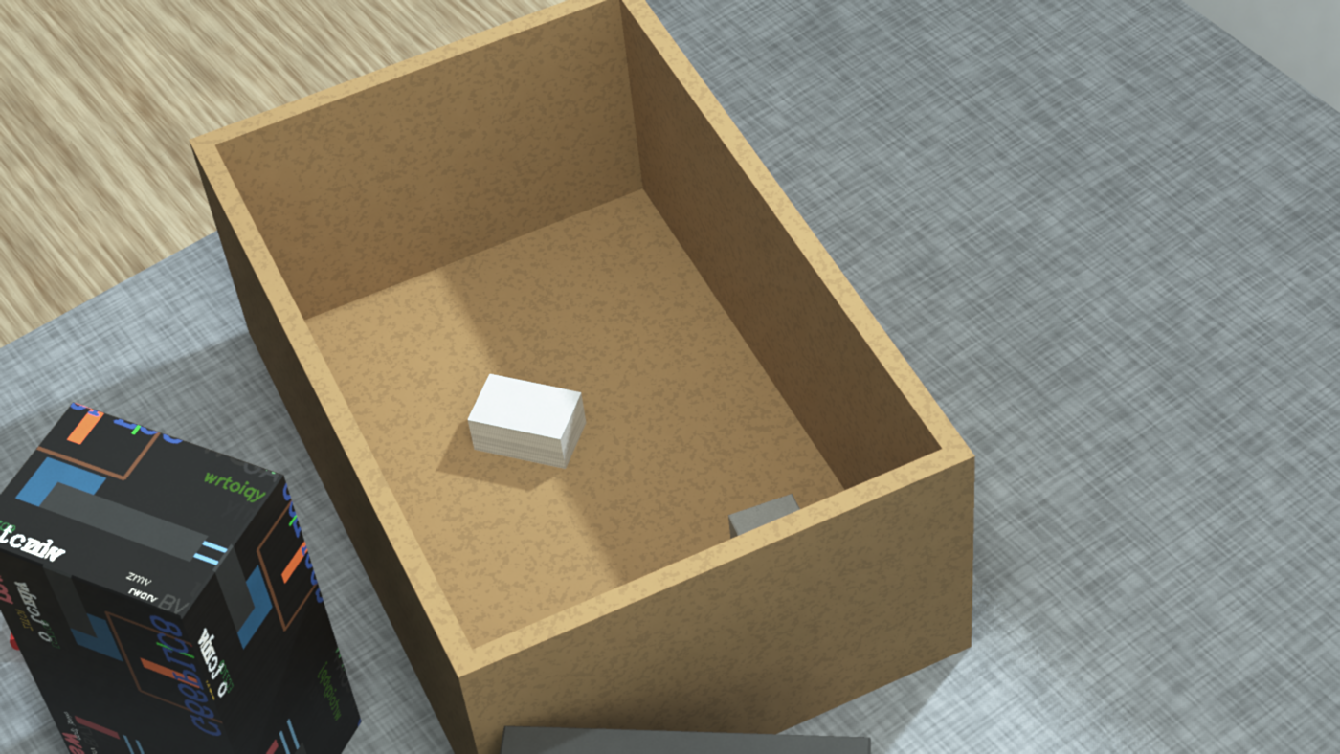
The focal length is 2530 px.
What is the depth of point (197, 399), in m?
1.11
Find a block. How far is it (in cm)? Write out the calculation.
Location: (527, 421)
Opposite edges: (473, 409), (581, 432)
Size in the image = √((581 - 473)² + (432 - 409)²) = 110 px
True size ≈ 4.6 cm
Depth = focal length · true size / size in the image = 2530 · 4.6 / 110 = 105.8 cm
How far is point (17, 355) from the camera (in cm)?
113.5
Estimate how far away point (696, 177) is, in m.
1.07
